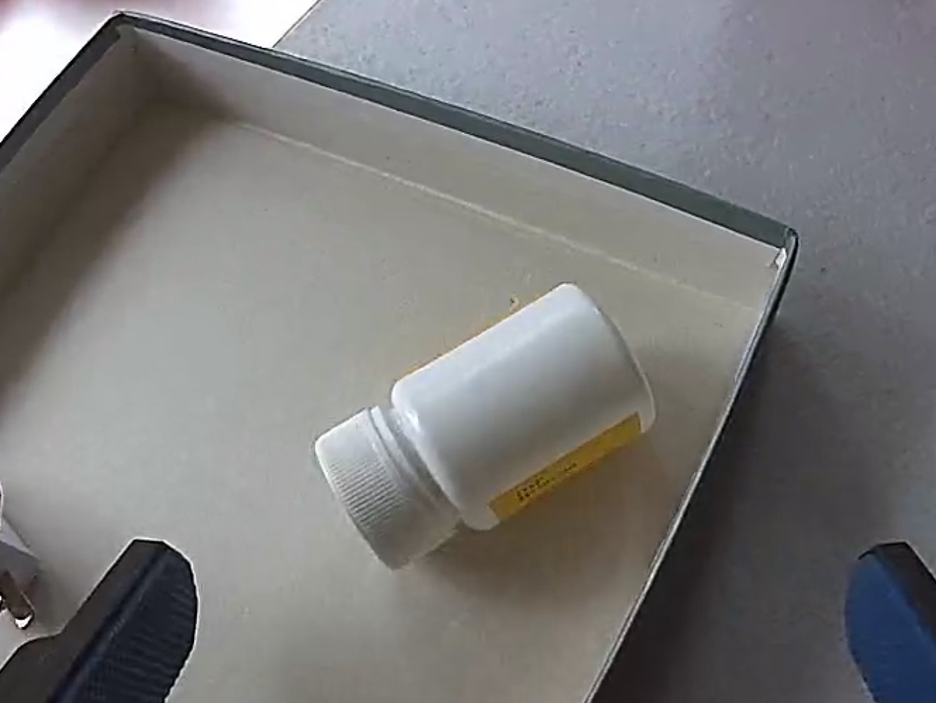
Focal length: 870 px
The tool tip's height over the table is 0.058 m.
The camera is 0.188 m above the table.
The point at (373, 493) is 0.037 m above the table.
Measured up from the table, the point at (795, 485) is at 0.000 m.
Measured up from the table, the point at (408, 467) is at 0.037 m.
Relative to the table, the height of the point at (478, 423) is 0.040 m.
